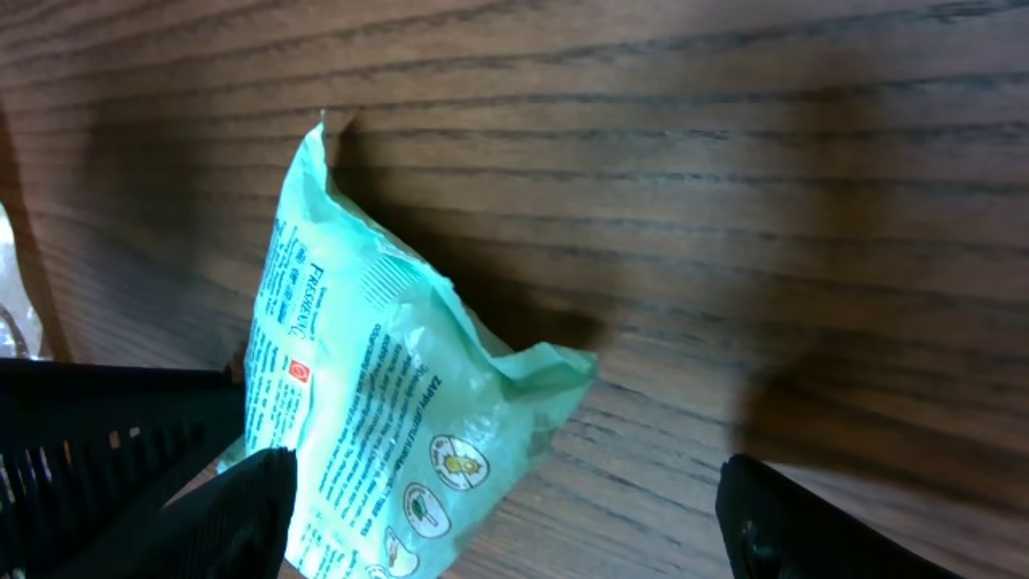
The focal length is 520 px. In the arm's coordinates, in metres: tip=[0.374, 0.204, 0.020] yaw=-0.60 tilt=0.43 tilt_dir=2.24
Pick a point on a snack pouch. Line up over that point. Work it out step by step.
Snack pouch: at (415, 412)
Spot straight below the gripper: (533, 444)
Gap right in the image ≈ -0.026 m
Gap up in the image ≈ 0.003 m
Image right, in the arm's axes = (cos(yaw), sin(yaw)) = (cos(-0.60), sin(-0.60)) = (0.825, -0.565)
Image up, in the arm's axes = (-sin(yaw), cos(yaw)) = (0.565, 0.825)
Move = gap right · image right + gap up · image up = -0.026 · (0.825, -0.565) + 0.003 · (0.565, 0.825) = (-0.020, 0.017) m
Goal = tip + move = (0.374, 0.204) + (-0.020, 0.017) = (0.354, 0.221) m
Distance to move = √((-0.020)² + 0.017²) = 0.026 m
Lined up already (within 0.02 m)? 0.026 ≥ 0.02, so no
